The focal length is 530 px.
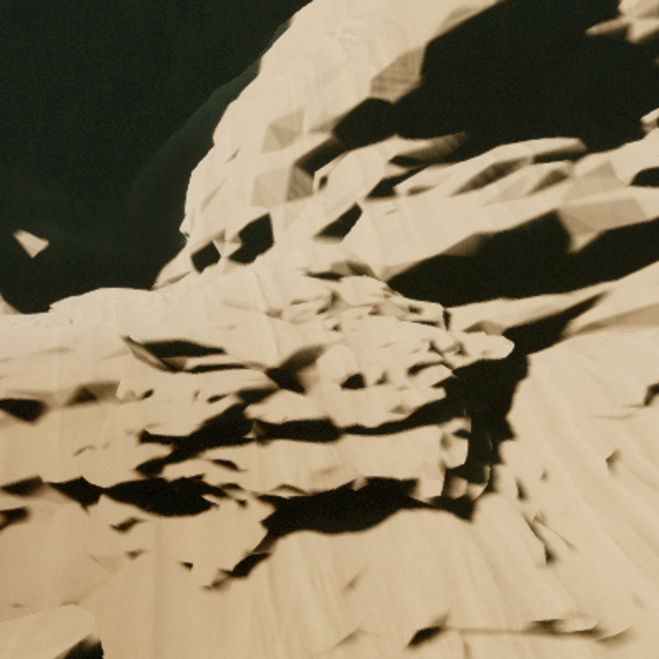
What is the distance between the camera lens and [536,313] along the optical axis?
44.9 ft

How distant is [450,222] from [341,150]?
3.86 m

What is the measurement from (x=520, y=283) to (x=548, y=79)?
577 cm

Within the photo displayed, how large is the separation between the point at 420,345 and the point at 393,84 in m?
7.18

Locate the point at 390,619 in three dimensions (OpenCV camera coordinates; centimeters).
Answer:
(89, 445, 808)

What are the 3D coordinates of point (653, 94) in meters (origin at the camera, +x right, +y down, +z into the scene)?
(8.54, -6.28, 16.39)

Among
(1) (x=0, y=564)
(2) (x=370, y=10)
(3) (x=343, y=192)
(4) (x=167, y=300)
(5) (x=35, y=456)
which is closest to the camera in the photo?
(1) (x=0, y=564)

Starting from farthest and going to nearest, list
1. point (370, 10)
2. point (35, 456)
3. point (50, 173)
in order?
1. point (50, 173)
2. point (370, 10)
3. point (35, 456)

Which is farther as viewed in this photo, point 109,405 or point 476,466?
point 109,405

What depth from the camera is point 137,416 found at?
32.4 ft

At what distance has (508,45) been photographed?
15.1m

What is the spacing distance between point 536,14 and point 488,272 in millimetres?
6913

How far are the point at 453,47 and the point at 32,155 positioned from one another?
1763 centimetres

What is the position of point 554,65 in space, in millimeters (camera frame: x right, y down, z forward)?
(5707, -6823, 15507)

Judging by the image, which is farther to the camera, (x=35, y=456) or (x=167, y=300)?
(x=167, y=300)

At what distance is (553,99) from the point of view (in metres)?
15.8

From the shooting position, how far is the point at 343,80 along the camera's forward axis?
14.8 m

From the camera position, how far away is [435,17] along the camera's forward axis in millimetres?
14460

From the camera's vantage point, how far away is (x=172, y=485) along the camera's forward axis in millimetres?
9707

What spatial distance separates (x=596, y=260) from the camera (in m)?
14.8

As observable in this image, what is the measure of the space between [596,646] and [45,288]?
1911 cm

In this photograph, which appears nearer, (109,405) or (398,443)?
(398,443)

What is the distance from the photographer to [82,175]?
2351 centimetres
